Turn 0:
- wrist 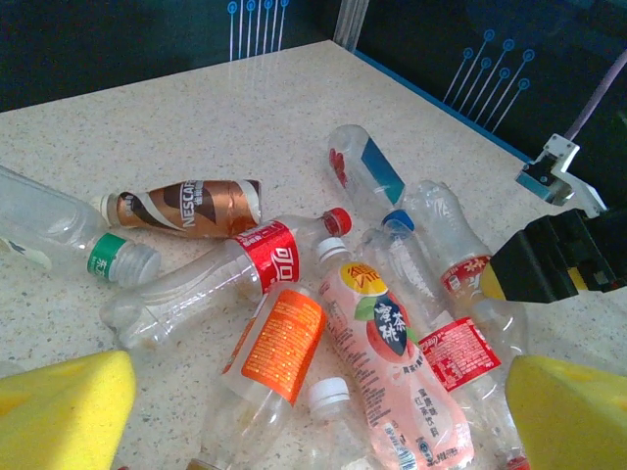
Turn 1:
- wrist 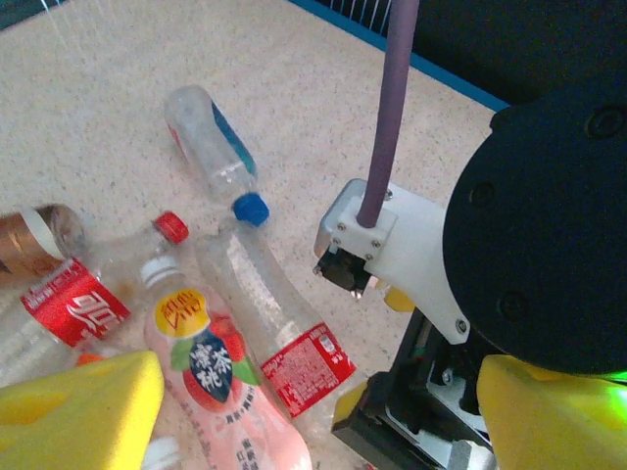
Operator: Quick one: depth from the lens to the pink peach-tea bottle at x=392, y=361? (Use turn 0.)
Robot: 28.7cm.
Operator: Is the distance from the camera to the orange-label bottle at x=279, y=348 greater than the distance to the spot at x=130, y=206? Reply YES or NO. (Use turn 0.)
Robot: NO.
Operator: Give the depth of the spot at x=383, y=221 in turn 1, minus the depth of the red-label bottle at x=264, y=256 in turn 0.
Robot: -17.0cm.
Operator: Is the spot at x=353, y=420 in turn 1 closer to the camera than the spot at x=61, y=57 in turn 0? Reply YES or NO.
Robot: YES.
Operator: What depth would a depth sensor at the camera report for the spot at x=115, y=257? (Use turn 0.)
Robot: 31.9cm.
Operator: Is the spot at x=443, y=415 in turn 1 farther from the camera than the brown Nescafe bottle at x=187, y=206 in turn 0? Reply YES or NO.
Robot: NO.
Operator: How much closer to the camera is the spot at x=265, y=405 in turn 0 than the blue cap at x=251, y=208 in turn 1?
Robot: 9.9cm.
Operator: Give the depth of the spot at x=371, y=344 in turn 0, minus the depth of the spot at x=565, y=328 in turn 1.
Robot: 22.5cm.
